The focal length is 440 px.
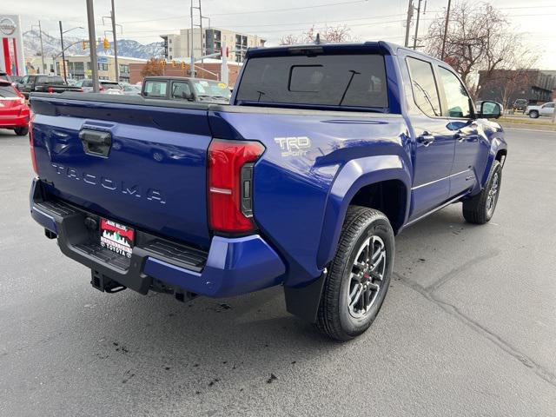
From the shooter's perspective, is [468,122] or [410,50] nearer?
[410,50]

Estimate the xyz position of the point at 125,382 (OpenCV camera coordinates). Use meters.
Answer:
(-0.85, 0.97, 2.46)

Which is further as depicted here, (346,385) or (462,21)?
(462,21)

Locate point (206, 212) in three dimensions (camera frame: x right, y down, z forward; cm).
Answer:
(-33, 2, 202)

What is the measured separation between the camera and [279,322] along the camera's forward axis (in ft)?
10.3

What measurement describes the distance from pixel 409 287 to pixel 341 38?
45.2m

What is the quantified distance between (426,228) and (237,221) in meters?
4.21

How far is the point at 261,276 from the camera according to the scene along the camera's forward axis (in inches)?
84.1

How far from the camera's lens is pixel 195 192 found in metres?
2.03

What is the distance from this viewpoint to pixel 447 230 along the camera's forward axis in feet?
18.2

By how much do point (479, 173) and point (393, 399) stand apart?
11.7 ft

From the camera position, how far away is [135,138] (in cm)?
221

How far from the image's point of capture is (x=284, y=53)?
391 centimetres

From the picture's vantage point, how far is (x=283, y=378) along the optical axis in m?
2.54

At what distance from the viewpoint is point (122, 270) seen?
2354mm

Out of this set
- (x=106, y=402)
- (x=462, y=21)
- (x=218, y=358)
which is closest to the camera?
(x=106, y=402)

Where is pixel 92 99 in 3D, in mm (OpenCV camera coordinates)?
(-1038, -610, 2463)

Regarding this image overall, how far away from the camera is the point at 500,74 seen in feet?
114

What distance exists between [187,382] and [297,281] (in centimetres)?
85

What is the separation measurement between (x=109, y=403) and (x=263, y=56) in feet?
10.2

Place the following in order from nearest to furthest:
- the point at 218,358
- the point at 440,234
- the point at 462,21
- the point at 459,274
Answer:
the point at 218,358, the point at 459,274, the point at 440,234, the point at 462,21

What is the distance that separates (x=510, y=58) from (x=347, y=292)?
35.9 m
